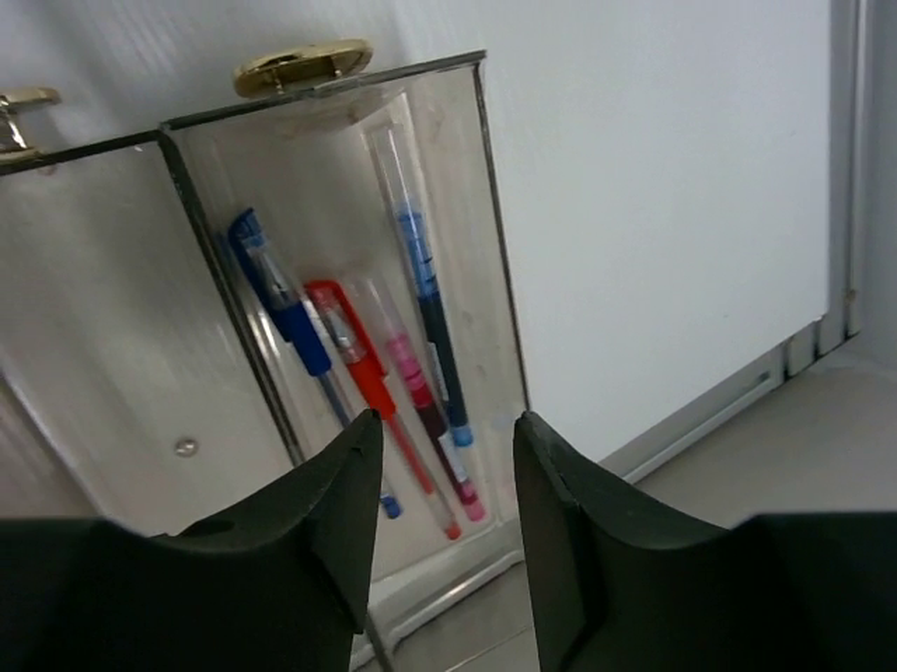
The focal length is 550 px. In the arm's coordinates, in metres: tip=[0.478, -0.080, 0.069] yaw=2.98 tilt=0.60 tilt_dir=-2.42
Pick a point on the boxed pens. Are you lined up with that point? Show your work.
Boxed pens: pixel (367, 387)
Spot straight below the gripper: (366, 321)
Gap right in the image ≈ -0.002 m
Gap up in the image ≈ -0.028 m
Image right, in the arm's axes = (cos(yaw), sin(yaw)) = (cos(2.98), sin(2.98)) = (-0.987, 0.161)
Image up, in the arm's axes = (-sin(yaw), cos(yaw)) = (-0.161, -0.987)
Move = gap right × image right + gap up × image up = -0.002 × (-0.987, 0.161) + (-0.028) × (-0.161, -0.987) = (0.006, 0.027) m
Goal = tip + move = (0.478, -0.080) + (0.006, 0.027) = (0.484, -0.053) m
Distance to move = √(0.006² + 0.027²) = 0.028 m
Lined up (within 0.02 m)? 0.028 ≥ 0.02, so no
